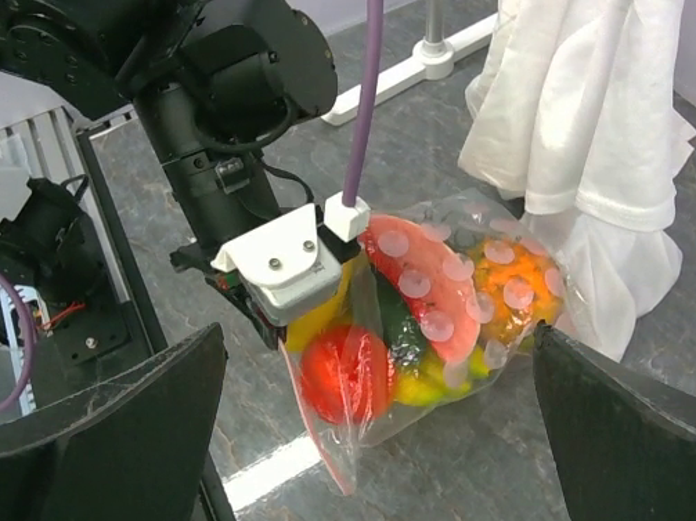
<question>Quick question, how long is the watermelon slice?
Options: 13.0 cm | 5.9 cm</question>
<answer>13.0 cm</answer>
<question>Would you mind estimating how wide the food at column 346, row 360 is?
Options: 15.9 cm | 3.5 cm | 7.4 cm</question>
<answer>7.4 cm</answer>
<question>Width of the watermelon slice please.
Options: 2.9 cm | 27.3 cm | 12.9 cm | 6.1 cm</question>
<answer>6.1 cm</answer>
